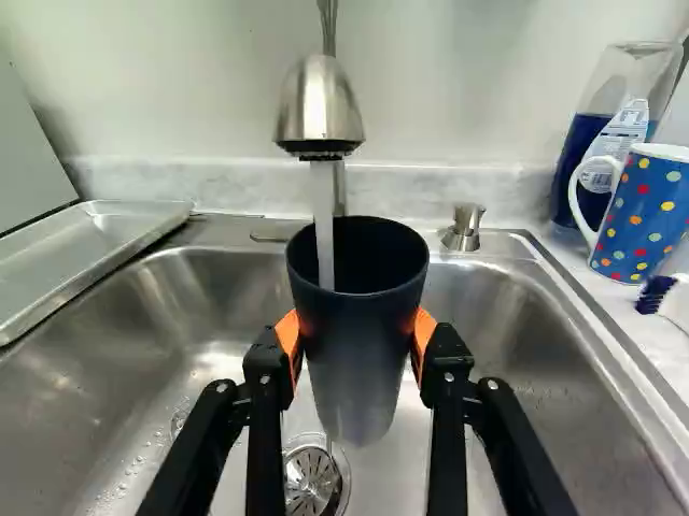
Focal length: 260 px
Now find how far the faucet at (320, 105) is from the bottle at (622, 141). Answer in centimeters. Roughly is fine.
about 37 centimeters
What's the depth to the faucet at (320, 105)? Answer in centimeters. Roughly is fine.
about 13 centimeters
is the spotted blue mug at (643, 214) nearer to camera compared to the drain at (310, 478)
yes
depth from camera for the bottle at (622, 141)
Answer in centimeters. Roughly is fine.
about 29 centimeters
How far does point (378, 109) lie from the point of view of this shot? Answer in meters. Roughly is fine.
about 0.39 meters
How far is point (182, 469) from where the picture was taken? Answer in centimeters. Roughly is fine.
about 9 centimeters
